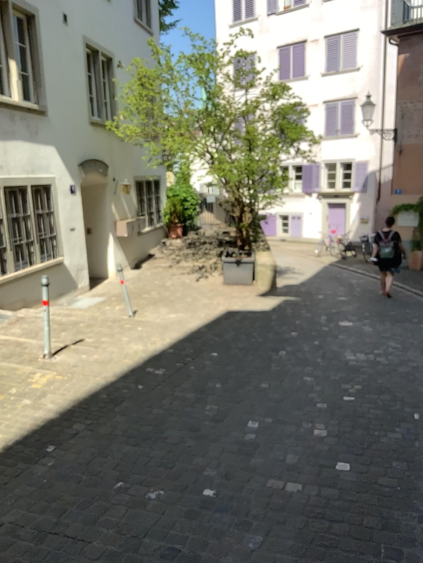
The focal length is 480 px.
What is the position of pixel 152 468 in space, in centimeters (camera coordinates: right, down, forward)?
(-37, 116, 292)

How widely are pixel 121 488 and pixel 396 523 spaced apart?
148 cm

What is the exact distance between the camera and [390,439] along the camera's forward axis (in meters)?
3.23

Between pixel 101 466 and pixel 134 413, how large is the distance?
2.53 feet

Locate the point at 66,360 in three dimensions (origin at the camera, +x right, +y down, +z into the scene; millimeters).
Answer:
(-1507, 834, 4910)

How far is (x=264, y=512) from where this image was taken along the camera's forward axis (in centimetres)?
246

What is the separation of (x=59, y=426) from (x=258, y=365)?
6.99 feet

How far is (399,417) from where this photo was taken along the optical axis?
3564 millimetres

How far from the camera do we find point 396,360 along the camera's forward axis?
490 centimetres

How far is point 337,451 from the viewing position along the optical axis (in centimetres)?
309

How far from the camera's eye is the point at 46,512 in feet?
8.23

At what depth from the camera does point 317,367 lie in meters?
4.80

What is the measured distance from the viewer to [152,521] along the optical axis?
7.93ft

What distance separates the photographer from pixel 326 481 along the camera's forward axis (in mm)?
2738

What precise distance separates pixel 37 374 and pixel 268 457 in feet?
8.20

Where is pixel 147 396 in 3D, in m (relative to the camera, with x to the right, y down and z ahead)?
(-0.55, 0.99, 4.07)
